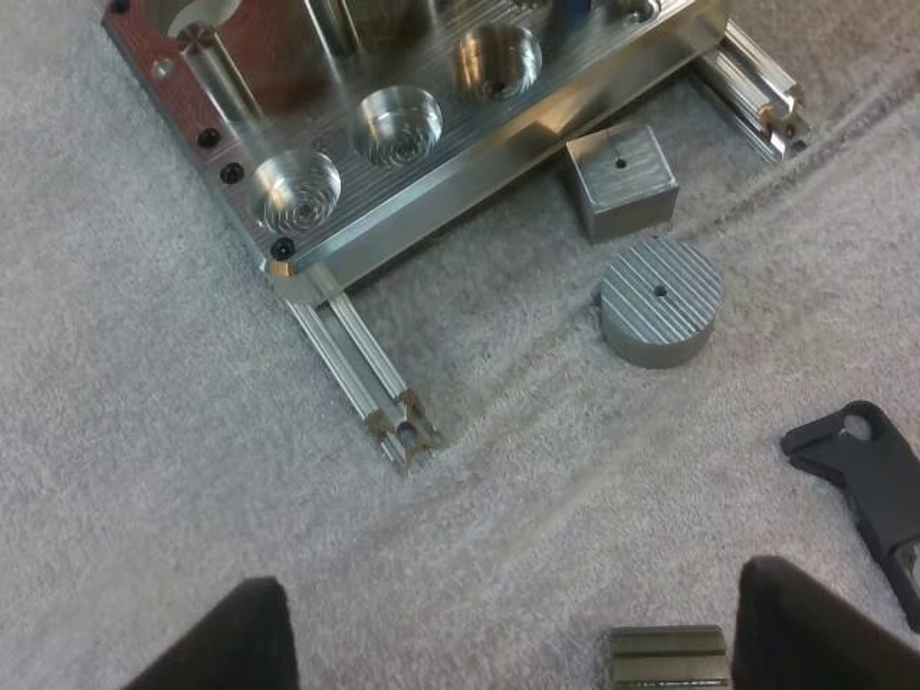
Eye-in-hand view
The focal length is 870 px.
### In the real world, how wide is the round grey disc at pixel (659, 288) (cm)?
4.9 cm

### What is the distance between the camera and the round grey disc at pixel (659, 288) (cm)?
37.1 cm

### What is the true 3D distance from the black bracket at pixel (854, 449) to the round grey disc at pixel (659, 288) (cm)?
10.1 cm

